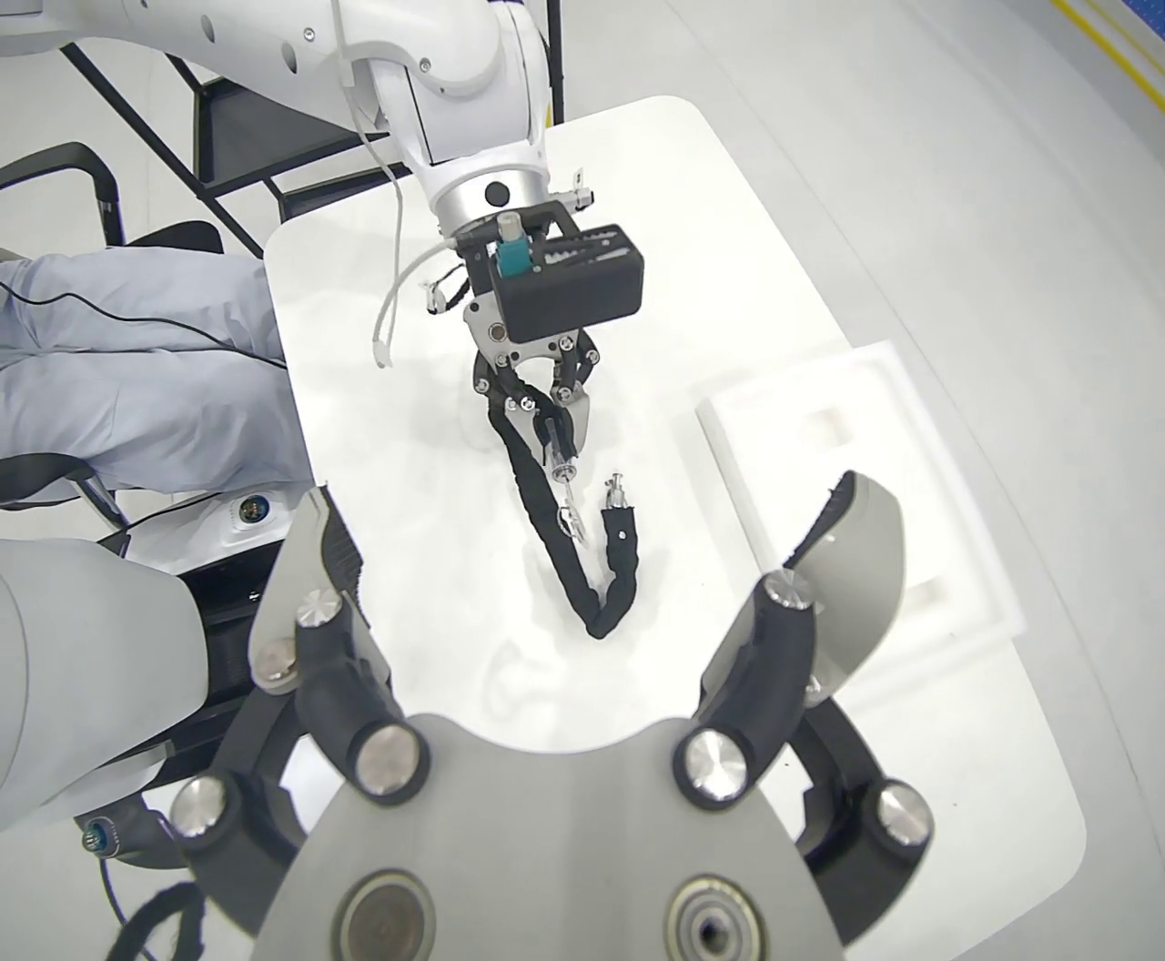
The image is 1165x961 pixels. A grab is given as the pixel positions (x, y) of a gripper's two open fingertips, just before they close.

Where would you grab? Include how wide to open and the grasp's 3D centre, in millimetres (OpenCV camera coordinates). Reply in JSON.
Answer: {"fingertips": [[400, 260], [419, 298]], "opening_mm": 47, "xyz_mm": [-150, -170, 404]}

